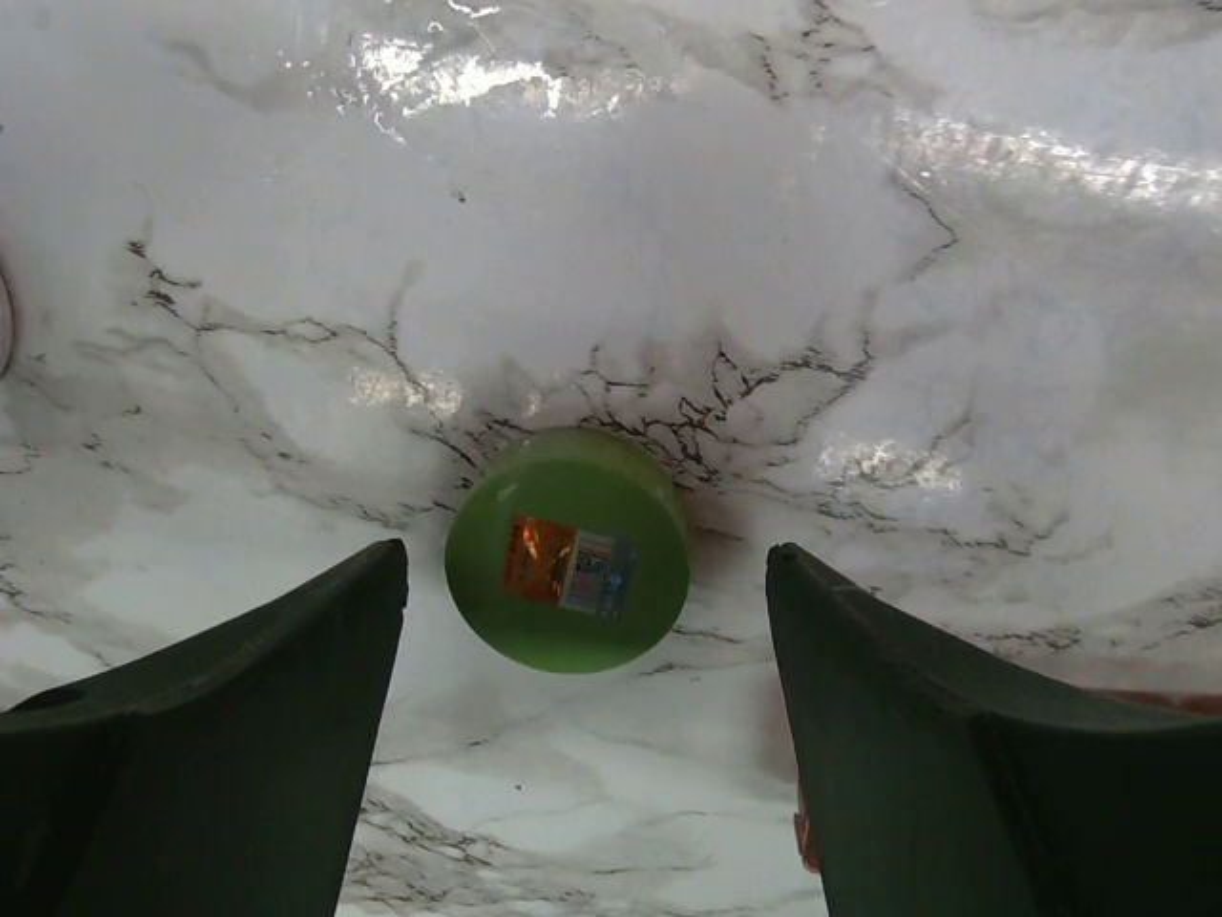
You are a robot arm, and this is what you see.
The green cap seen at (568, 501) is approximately 4.8 centimeters in width.
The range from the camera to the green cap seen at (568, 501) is 14.2 centimeters.
